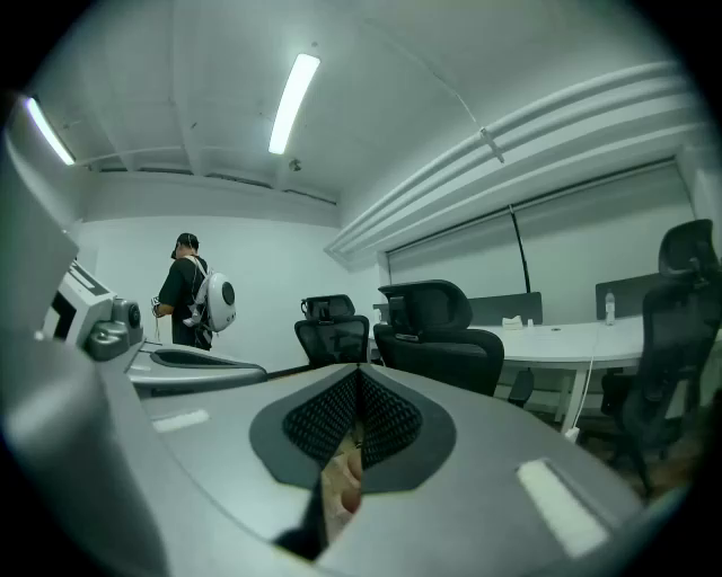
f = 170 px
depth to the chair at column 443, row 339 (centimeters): 44
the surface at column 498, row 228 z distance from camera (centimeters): 129
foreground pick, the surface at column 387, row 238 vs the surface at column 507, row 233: surface at column 507, row 233
